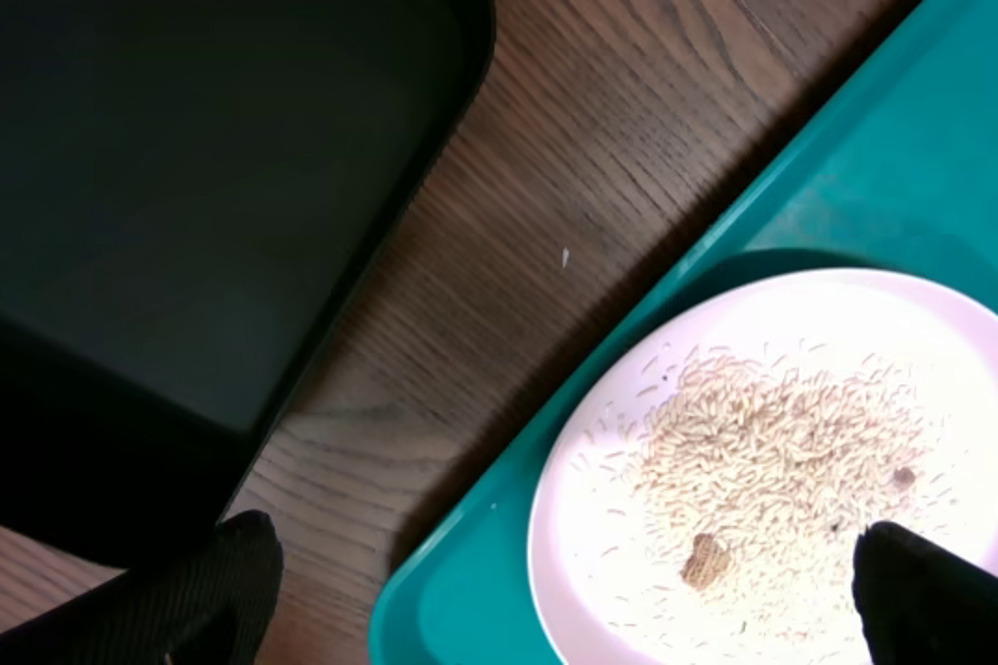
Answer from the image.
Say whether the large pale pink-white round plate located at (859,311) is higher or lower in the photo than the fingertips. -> higher
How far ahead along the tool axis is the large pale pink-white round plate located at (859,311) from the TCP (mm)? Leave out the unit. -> 102
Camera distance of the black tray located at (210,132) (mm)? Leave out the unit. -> 171
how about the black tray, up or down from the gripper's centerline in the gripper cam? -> up
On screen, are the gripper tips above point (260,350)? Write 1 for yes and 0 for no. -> 0
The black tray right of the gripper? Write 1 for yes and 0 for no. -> 0
